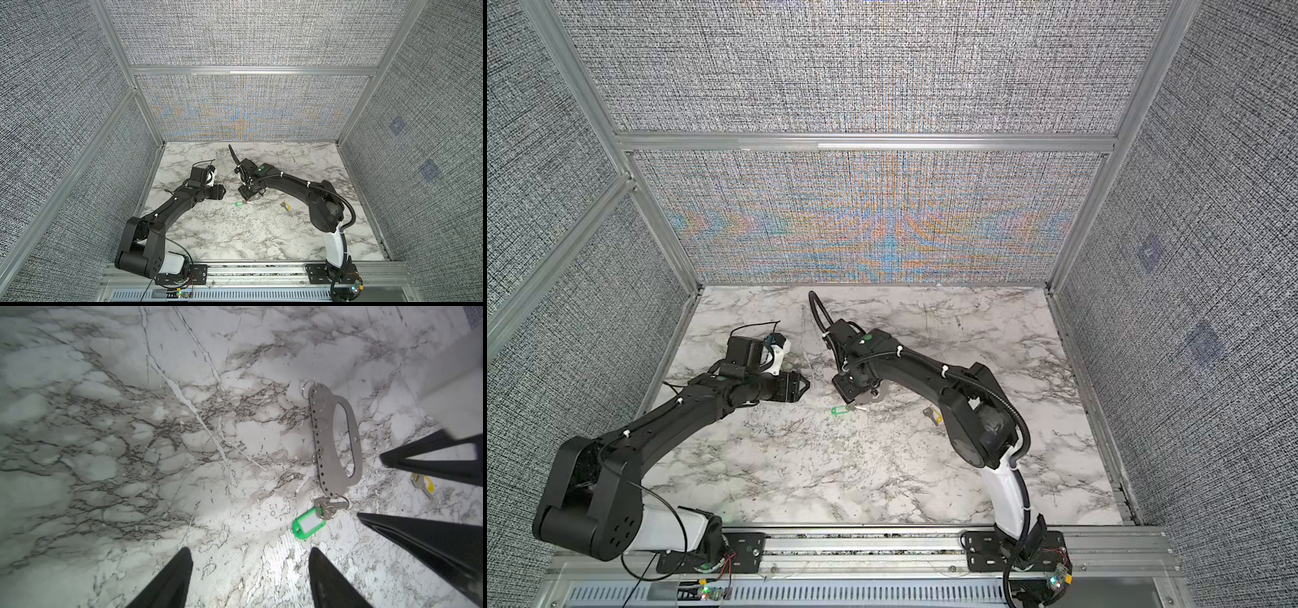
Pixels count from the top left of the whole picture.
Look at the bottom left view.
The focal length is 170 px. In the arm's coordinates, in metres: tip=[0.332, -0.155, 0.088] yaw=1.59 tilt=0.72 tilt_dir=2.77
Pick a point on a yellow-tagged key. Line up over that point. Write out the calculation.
Yellow-tagged key: at (423, 484)
Going straight down, the gripper lands at: (221, 530)
Error right in the image ≈ 0.331 m
Error up in the image ≈ 0.048 m
Image right, in the arm's axes = (cos(yaw), sin(yaw)) = (cos(1.59), sin(1.59)) = (-0.019, 1.000)
Image up, in the arm's axes = (-sin(yaw), cos(yaw)) = (-1.000, -0.019)
Move = error right × image right + error up × image up = 0.331 × (-0.019, 1.000) + 0.048 × (-1.000, -0.019) = (-0.054, 0.330) m
Goal = tip + move = (0.332, -0.155) + (-0.054, 0.330) = (0.278, 0.175) m
Distance to move = √((-0.054)² + 0.330²) = 0.334 m
Already lined up (within 0.02 m)? 0.334 ≥ 0.02, so no
